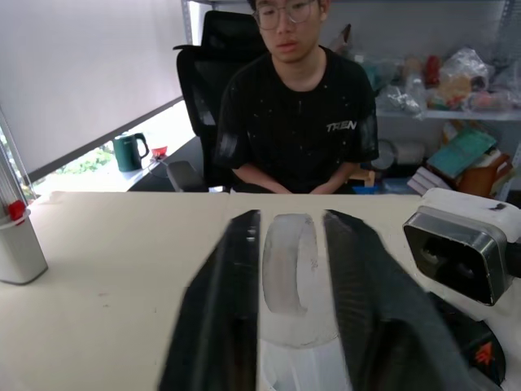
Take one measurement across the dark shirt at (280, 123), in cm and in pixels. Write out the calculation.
True size ≈ 45.3 cm
Endpoints: (219, 129), (375, 115)
Size in the image = √((375 − 219)² + (129 − 115)²) = 157 px
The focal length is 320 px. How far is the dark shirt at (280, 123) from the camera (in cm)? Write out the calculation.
Depth = focal length × true size ÷ size in the image = 320 × 45.3 ÷ 157 = 92.3 cm
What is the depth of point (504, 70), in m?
1.435
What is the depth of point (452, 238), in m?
0.141
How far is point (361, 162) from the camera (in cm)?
99.7
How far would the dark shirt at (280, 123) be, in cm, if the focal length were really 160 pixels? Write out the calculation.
Depth = focal length × true size ÷ size in the image = 160 × 45.3 ÷ 157 = 46.2 cm
